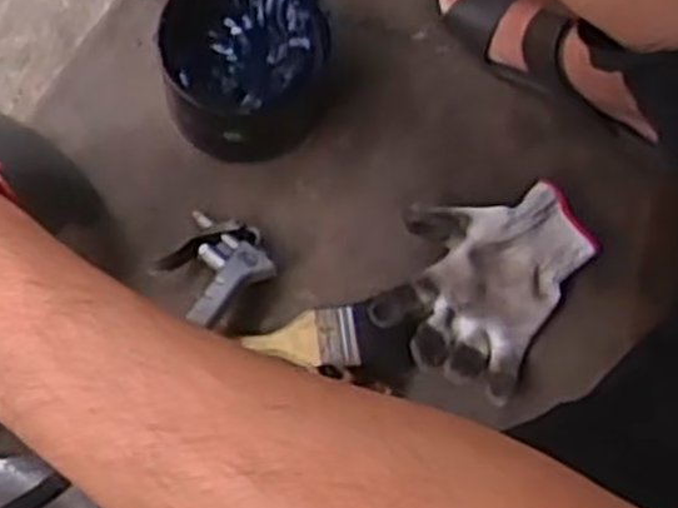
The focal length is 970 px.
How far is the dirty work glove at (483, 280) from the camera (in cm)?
69.8
